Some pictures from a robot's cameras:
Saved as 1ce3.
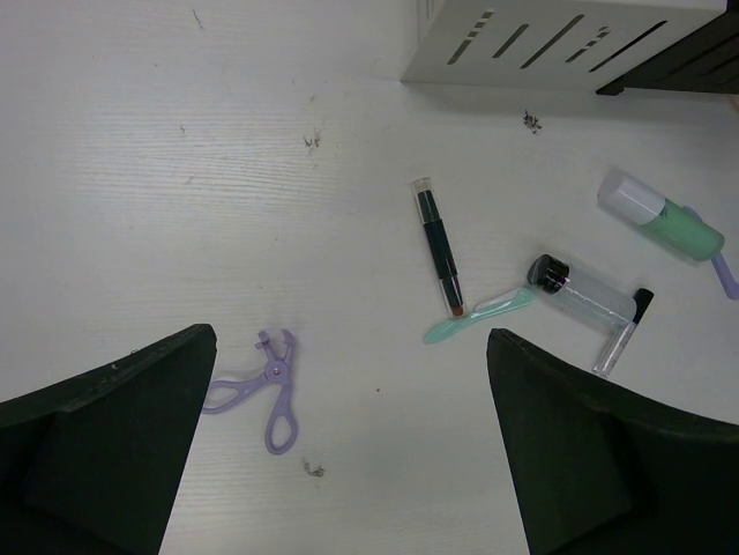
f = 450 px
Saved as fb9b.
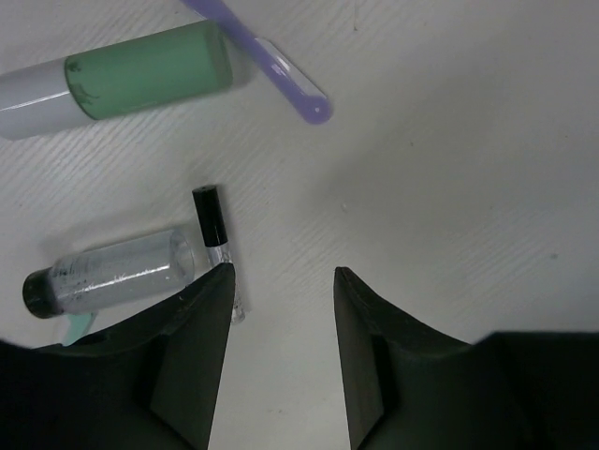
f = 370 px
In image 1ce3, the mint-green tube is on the right.
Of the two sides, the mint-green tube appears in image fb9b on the left.
